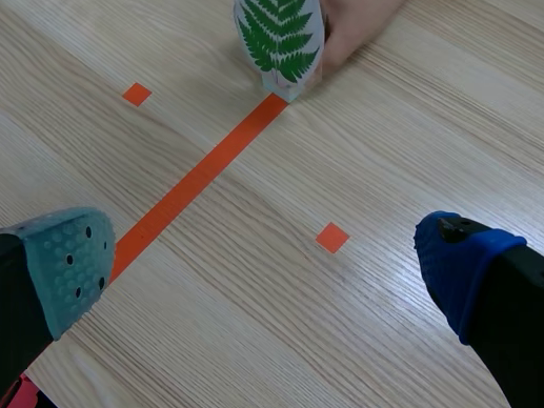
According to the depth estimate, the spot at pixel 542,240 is 12.7in from the camera.
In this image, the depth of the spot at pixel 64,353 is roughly 11.5in.
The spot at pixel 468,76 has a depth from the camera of 15.5in.
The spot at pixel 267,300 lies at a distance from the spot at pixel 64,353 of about 5.7in.
